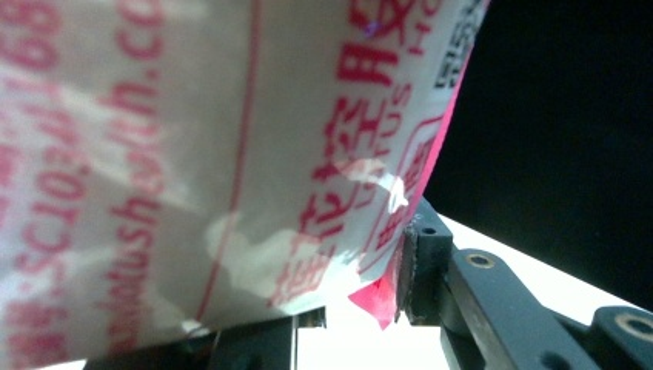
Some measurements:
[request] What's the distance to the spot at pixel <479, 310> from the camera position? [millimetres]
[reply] 61 mm from the camera.
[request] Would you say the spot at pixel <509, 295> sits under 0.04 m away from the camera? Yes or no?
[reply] No
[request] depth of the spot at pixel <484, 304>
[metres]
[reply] It's about 0.061 m away.
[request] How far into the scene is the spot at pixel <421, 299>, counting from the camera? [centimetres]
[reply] About 8.1 cm.
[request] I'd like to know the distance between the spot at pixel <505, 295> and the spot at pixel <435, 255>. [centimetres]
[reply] Approximately 1.8 cm.
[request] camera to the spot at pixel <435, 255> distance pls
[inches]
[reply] It's roughly 3.1 in from the lens.
